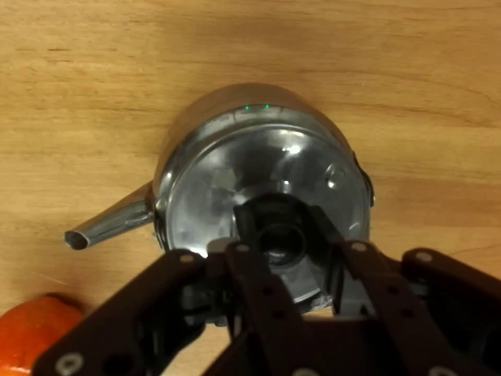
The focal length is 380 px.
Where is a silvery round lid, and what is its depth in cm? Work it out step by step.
Position in the image: (274, 152)
Edge pixels: (171, 186), (358, 166)
Size in pixels = √((358 − 171)² + (186 − 166)²) = 188 px
True size ≈ 8.3 cm
Depth = focal length × true size / size in pixels = 380 × 8.3 / 188 = 16.8 cm
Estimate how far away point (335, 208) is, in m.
0.174
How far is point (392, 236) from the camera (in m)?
0.289
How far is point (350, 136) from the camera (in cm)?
25.3
